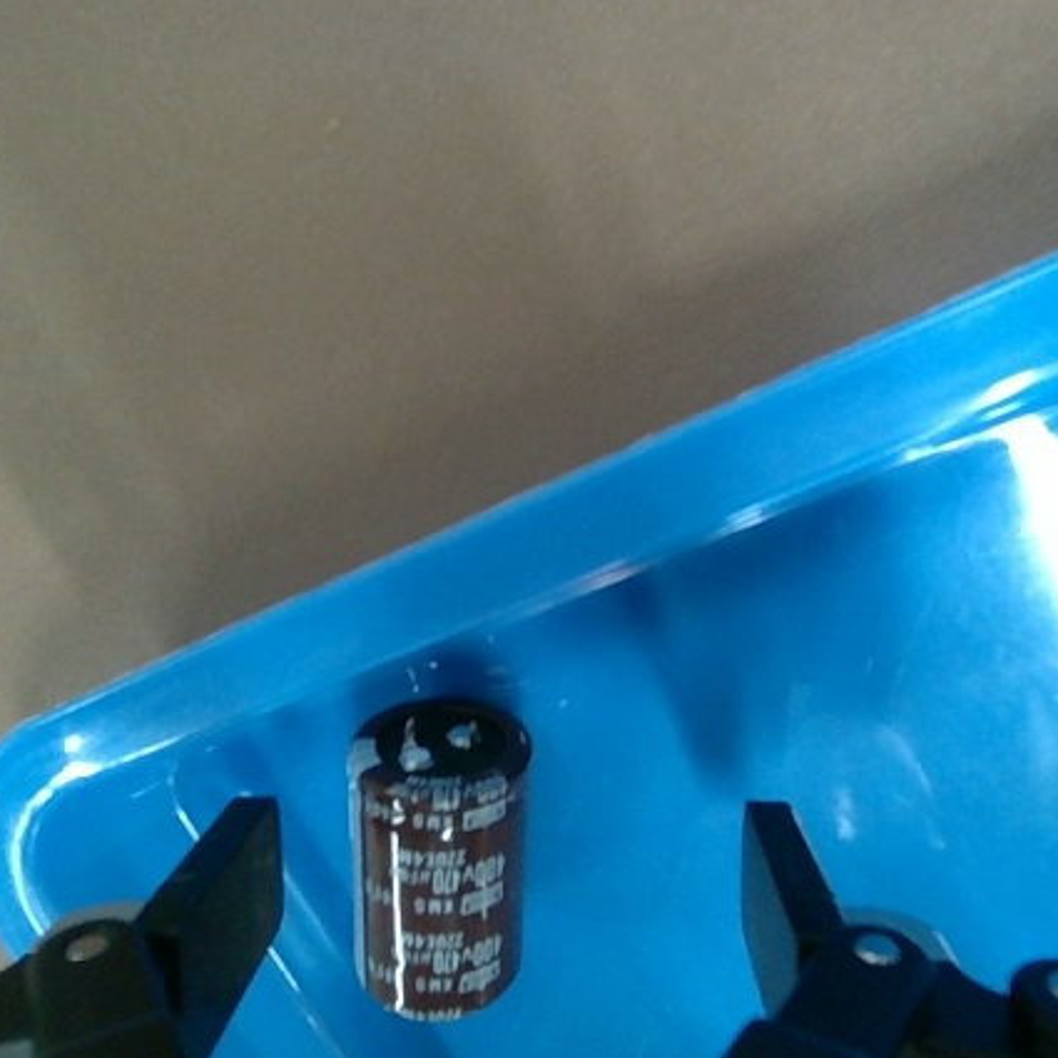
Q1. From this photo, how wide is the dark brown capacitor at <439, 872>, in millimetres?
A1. 27 millimetres or so.

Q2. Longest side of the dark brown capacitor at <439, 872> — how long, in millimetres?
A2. That's around 53 millimetres.

